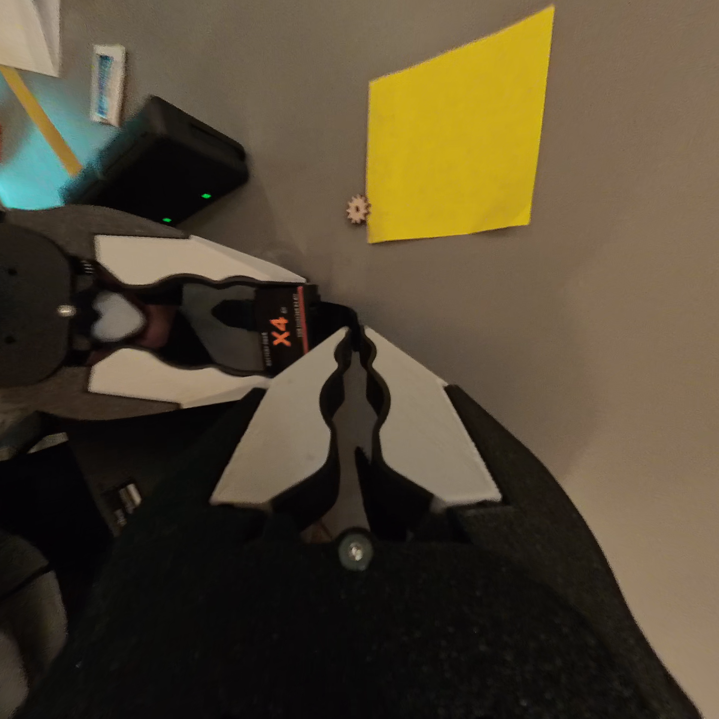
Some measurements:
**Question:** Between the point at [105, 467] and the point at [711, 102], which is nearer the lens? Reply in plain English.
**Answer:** From the camera's viewpoint, the closer of the point at [711, 102] and the point at [105, 467] is the point at [711, 102].

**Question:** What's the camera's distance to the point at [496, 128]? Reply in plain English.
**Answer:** From the lens, the point at [496, 128] is about 12.9 cm away.

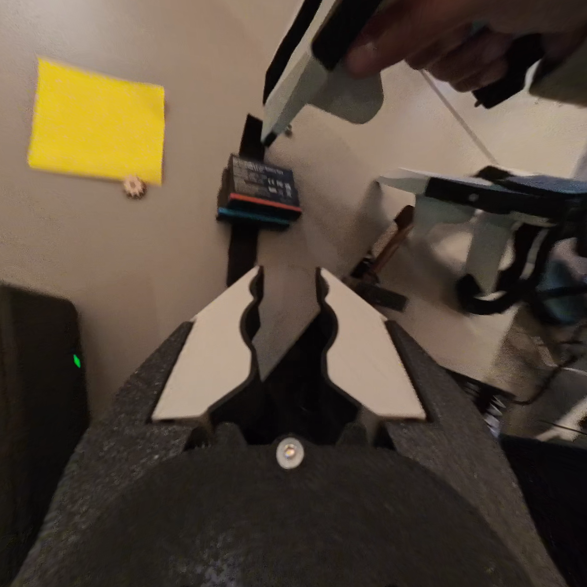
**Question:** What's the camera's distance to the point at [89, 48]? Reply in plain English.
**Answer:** From the lens, the point at [89, 48] is about 18.2 cm away.

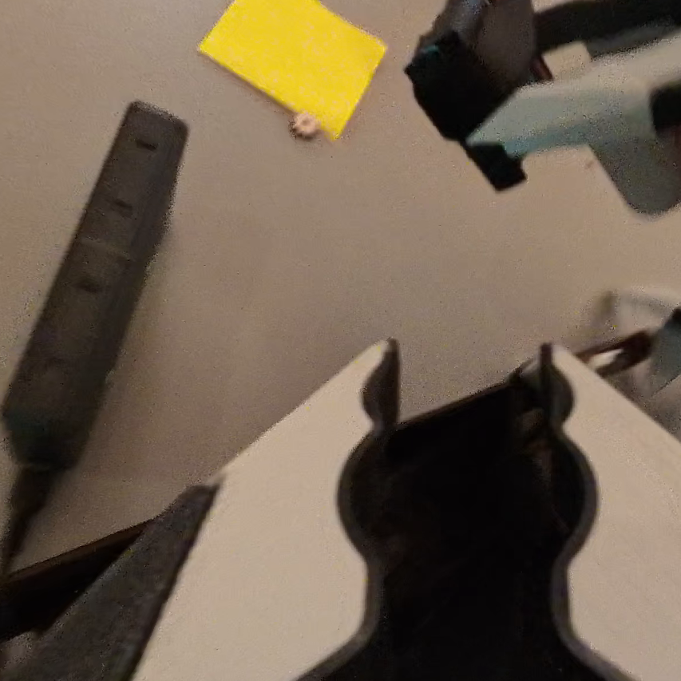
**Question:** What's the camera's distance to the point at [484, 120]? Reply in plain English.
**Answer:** From the lens, the point at [484, 120] is about 21.9 cm away.

